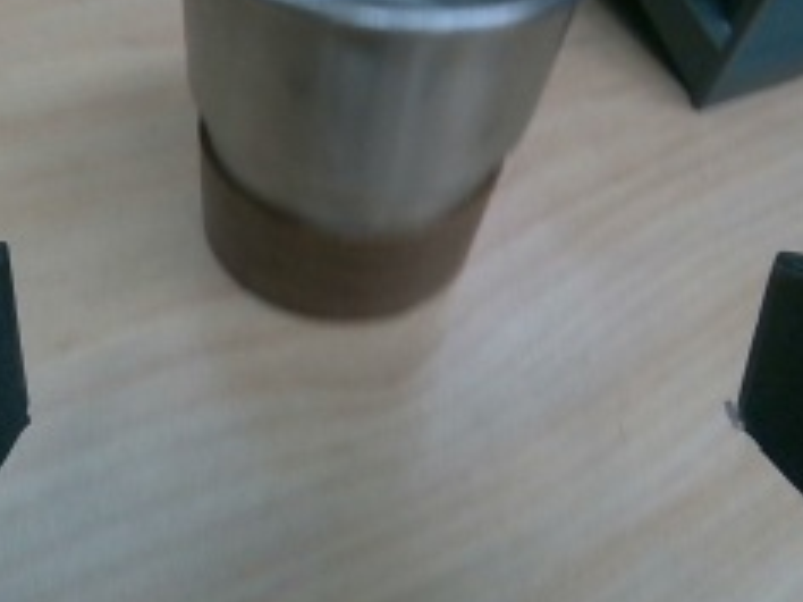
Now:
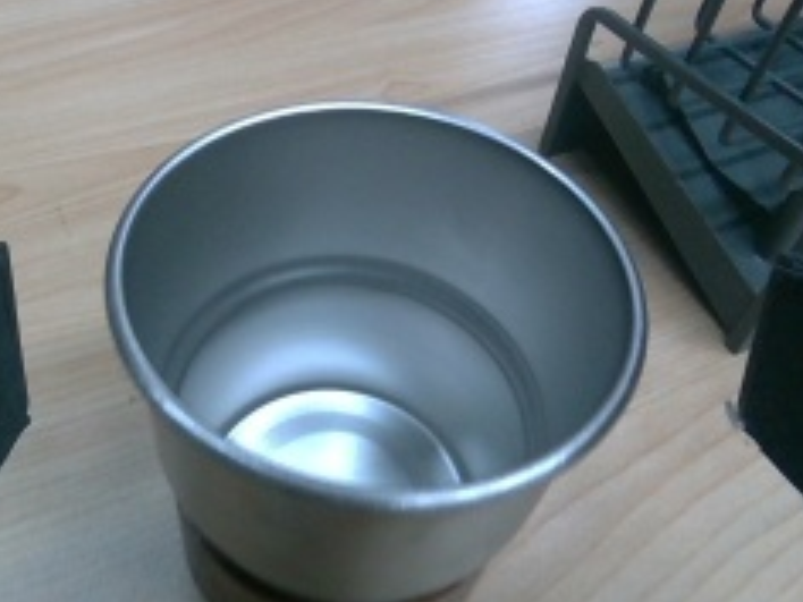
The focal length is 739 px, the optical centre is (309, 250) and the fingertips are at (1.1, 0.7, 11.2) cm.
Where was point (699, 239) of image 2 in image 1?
[672, 9]
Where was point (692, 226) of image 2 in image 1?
out of view
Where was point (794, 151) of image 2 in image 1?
out of view
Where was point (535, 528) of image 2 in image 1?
[519, 229]
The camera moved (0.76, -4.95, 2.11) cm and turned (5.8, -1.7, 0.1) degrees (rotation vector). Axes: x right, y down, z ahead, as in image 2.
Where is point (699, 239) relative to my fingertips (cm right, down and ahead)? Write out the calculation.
Same point in image 1: (672, 9)
Lens distortion: small
Without the rotation = (672, 9) rotated by (-5.8, 1.7, -0.1) degrees = (689, 86)
Shift in y = 86 − 239 = -153 px
Pixels from centre = 86 − 250 = -164 px
Depth = (focal length × move down − pixels from centre × move ahead) ÷ shift = (739 × (-4.95) − (-164) × 2.11) ÷ (-153) = (-3658.05 − (-346.04)) ÷ (-153) = -3312.01 ÷ (-153) = 21.6 cm
Right of the camera = (x − centre x) × depth ÷ focal length = (699 − 309) × 21.6 ÷ 739 = 11.4 cm
Down from the camera = (y − centre y) × depth ÷ focal length = (239 − 250) × 21.6 ÷ 739 = -0.3 cm
From the fingertips = (right, down, depth) − fingertips = (11.4, -0.3, 21.6) − (1.1, 0.7, 11.2) = (10.3, -1.0, 10.4) cm
Is that point where the fingertips would close? no
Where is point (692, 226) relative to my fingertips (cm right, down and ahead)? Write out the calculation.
Same point in image 1: out of view, so can't triangulate
Depth ≈ 21.0 cm
Right of the camera = (x − centre x) × depth ÷ focal length = (692 − 309) × 21.0 ÷ 739 = 10.9 cm
Down from the camera = (y − centre y) × depth ÷ focal length = (226 − 250) × 21.0 ÷ 739 = -0.7 cm
From the fingertips = (right, down, depth) − fingertips = (10.9, -0.7, 21.0) − (1.1, 0.7, 11.2) = (9.8, -1.4, 9.8) cm
Is that point where the fingertips would close? no
